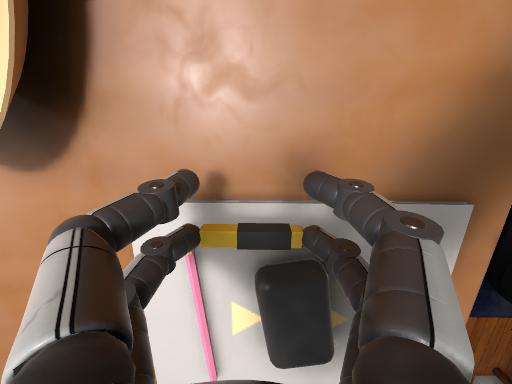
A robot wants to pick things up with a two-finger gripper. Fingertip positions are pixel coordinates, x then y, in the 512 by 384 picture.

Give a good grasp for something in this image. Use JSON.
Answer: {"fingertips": [[250, 311], [338, 298]]}

